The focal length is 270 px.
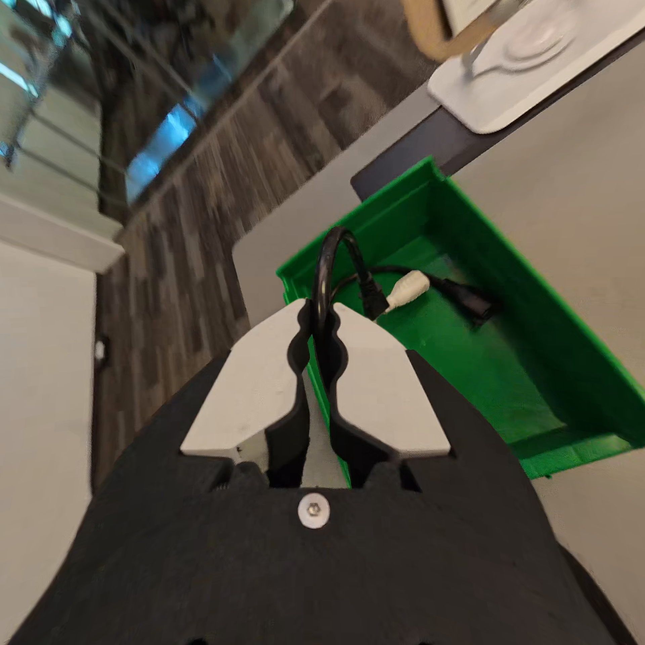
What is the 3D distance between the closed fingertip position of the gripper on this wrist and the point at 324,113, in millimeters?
1946

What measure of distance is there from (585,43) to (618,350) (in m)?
0.364

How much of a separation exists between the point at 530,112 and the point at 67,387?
2924mm

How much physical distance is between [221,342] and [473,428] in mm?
1671

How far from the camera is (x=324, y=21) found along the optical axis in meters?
1.866

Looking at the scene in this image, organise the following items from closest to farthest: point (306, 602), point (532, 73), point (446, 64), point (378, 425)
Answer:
point (306, 602)
point (378, 425)
point (532, 73)
point (446, 64)

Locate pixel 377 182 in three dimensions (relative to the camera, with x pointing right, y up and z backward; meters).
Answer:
(0.086, 0.220, -0.426)

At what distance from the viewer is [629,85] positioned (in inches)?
11.47

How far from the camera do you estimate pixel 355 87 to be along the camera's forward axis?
5.085ft

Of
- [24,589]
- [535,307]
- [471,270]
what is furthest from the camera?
[24,589]

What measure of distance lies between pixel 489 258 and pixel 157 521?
29.9 centimetres

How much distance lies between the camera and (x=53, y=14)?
326.6 cm

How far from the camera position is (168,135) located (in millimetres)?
2769

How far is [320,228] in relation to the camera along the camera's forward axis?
18.15 inches

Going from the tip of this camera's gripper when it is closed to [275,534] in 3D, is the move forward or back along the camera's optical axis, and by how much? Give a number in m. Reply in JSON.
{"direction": "back", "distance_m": 0.097}

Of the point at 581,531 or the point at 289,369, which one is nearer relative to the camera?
the point at 289,369

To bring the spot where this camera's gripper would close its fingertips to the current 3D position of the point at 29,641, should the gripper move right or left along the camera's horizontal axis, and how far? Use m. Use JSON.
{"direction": "left", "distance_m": 0.042}

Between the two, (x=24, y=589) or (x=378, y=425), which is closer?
(x=378, y=425)

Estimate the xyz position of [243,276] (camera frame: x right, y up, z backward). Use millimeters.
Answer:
(-155, 90, -530)

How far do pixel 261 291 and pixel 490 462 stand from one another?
1.534ft

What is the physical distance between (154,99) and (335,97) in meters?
3.045

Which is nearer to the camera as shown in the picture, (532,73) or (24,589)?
(532,73)

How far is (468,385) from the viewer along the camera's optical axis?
0.296 metres

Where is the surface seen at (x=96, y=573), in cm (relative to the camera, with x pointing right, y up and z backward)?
(-3.7, -4.1, -4.4)

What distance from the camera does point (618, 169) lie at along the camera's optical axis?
10.96 inches

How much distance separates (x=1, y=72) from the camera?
315.2 cm

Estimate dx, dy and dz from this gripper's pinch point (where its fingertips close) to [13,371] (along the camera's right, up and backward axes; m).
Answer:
(-2.142, -0.345, -1.733)
